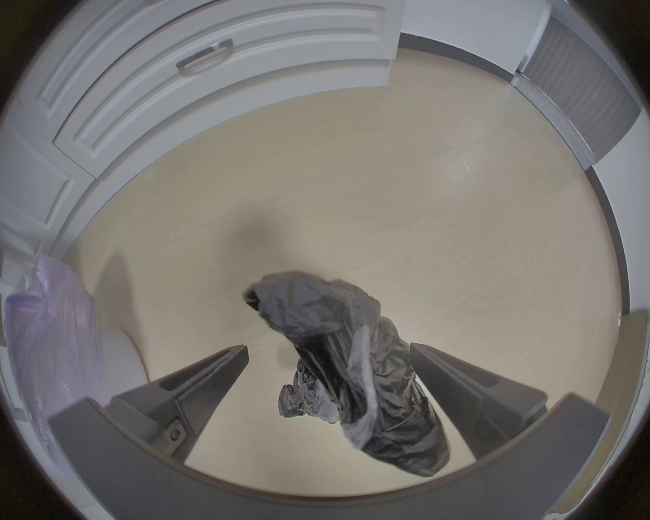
- What is the depth value of pixel (253,114)?
A) 676 millimeters
B) 309 millimeters
C) 1479 millimeters
- B) 309 millimeters
- What's the range from the camera to pixel (468,257)?
A) 105 millimeters
B) 215 millimeters
- B) 215 millimeters
- From where this photo was taken, how far away is pixel (295,156)?
A) 266 millimeters
B) 54 millimeters
C) 156 millimeters
D) 92 millimeters
- A) 266 millimeters
- For this photo, is pixel (252,388) or pixel (346,108) closer to the camera?
A) pixel (252,388)
B) pixel (346,108)
- A) pixel (252,388)
- Give the depth of pixel (447,125) relative to the camera.
A) 633 millimeters
B) 432 millimeters
C) 201 millimeters
D) 295 millimeters
- D) 295 millimeters
